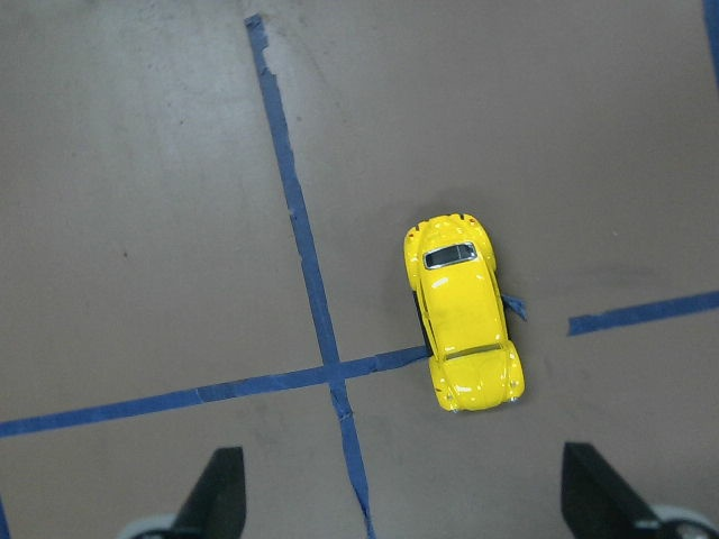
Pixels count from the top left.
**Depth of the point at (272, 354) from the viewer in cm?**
~30.9 cm

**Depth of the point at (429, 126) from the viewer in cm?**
~29.0 cm

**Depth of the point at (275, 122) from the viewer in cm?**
~29.9 cm

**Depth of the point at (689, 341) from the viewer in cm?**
~28.2 cm

